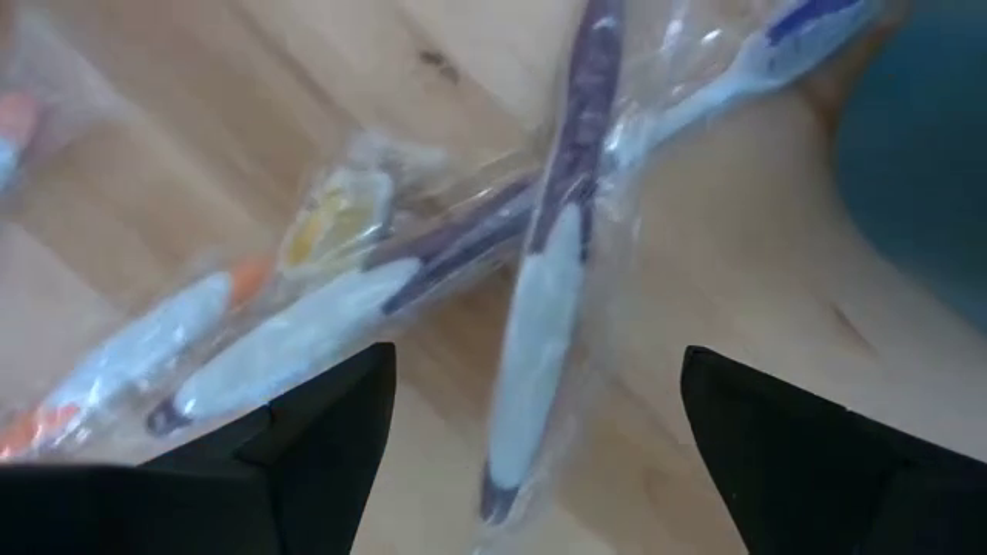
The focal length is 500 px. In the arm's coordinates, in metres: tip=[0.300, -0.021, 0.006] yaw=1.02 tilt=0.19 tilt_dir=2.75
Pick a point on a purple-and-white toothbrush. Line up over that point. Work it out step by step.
Purple-and-white toothbrush: at (531, 333)
Spot straight below the gripper: (541, 362)
Error right in the picture ≈ -0.003 m
Error up in the picture ≈ 0.006 m
Picture right, in the arm's axes = (cos(yaw), sin(yaw)) = (cos(1.02), sin(1.02)) = (0.523, 0.852)
Picture up, in the arm's axes = (-sin(yaw), cos(yaw)) = (-0.852, 0.523)
Move = error right × picture right + error up × picture up = -0.003 × (0.523, 0.852) + 0.006 × (-0.852, 0.523) = (-0.007, 0.001) m
Goal = tip + move = (0.300, -0.021) + (-0.007, 0.001) = (0.293, -0.020) m
Length of the move = √((-0.007)² + 0.001²) = 0.007 m
Lined up already (within 0.02 m)? 0.007 < 0.02, so yes
